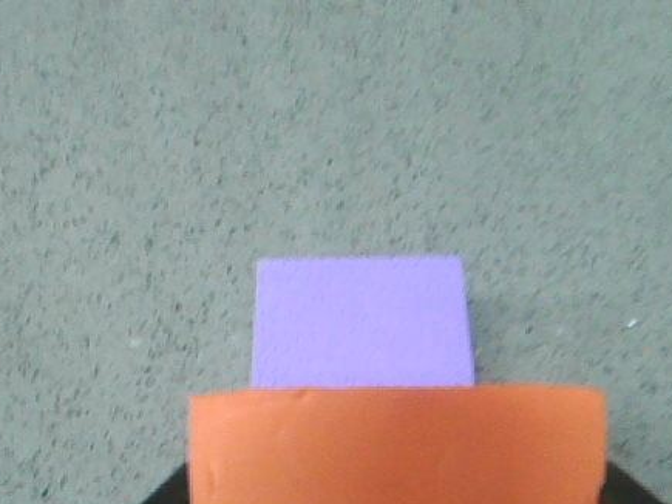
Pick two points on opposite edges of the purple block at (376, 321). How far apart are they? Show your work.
Real size: about 5.9 cm
Edge pixels: (255, 323), (466, 321)
Size in pixels = sqrt((466 - 255)^2 + (323 - 321)^2) = 211 px
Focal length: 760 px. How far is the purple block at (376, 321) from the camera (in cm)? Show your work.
Distance = focal length * real size / size in pixels = 760 * 5.9 / 211 = 21.3 cm
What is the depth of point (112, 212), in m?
0.302
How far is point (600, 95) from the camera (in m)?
0.336
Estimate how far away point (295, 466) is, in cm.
10.0
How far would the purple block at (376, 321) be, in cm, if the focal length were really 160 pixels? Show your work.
Distance = focal length * real size / size in pixels = 160 * 5.9 / 211 = 4.5 cm
